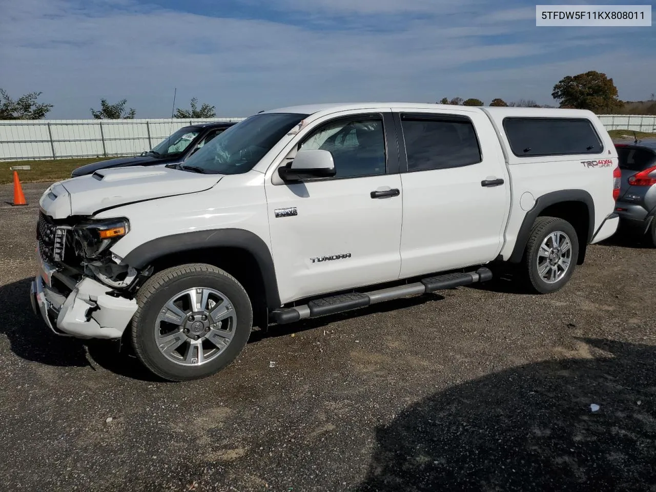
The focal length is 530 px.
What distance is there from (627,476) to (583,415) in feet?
2.00

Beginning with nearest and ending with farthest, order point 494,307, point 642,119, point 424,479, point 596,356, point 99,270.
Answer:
point 424,479, point 99,270, point 596,356, point 494,307, point 642,119

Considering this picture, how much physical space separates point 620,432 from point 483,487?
109 centimetres

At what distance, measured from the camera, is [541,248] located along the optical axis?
555 centimetres

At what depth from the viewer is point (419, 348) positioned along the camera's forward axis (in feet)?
14.7

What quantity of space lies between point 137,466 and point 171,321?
40.0 inches

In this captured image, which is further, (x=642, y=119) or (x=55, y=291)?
(x=642, y=119)

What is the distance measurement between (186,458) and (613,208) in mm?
5307

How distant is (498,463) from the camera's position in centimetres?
295

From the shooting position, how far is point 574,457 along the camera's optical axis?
300cm

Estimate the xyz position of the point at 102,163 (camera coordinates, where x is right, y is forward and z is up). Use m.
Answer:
(-4.33, 10.18, 1.58)

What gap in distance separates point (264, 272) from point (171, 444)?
1340mm

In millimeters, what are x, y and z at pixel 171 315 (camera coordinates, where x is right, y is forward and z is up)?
(-1087, 3674, -482)

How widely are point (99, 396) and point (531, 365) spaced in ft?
10.6

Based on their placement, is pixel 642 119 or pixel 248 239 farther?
pixel 642 119

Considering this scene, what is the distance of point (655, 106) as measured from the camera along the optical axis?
56.9m

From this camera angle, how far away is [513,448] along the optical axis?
10.1 feet

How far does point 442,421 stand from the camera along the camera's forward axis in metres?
3.37

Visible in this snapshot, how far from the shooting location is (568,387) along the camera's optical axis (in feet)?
12.4

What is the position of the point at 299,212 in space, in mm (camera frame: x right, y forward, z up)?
(-219, 4000, 250)

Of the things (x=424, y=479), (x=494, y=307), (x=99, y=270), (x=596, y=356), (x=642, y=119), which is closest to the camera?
(x=424, y=479)

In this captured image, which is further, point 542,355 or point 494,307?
point 494,307

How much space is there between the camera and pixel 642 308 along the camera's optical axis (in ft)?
17.7
